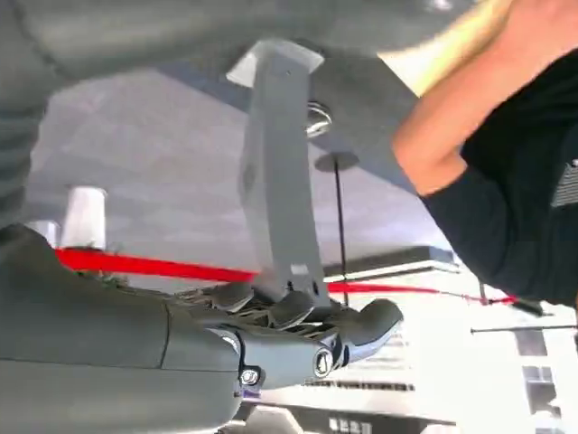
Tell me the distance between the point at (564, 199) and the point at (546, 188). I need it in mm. Roughly 37 millimeters.
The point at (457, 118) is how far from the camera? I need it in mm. Roughly 538 millimeters.
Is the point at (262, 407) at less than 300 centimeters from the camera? Nope.
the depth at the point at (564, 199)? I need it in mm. Roughly 710 millimeters.
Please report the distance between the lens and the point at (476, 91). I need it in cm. Roughly 50.4 centimeters.
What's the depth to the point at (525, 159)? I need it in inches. Roughly 28.2 inches.
